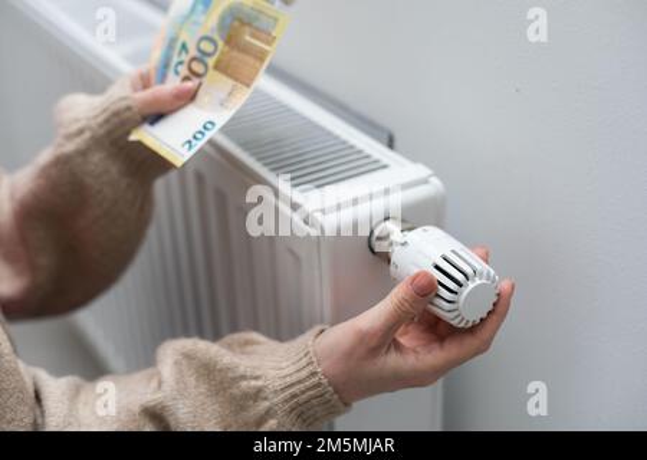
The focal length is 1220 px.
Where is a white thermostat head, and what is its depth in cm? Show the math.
Location: (442, 263)
Edge pixels: (378, 224), (492, 308)
Size in the image = √((492 − 378)² + (308 − 224)²) = 142 px
Real size ≈ 8.0 cm
Distance = focal length × real size ÷ size in the image = 1220 × 8.0 ÷ 142 = 68.7 cm
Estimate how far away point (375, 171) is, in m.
0.776
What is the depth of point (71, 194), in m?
0.890
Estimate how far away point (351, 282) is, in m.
0.764
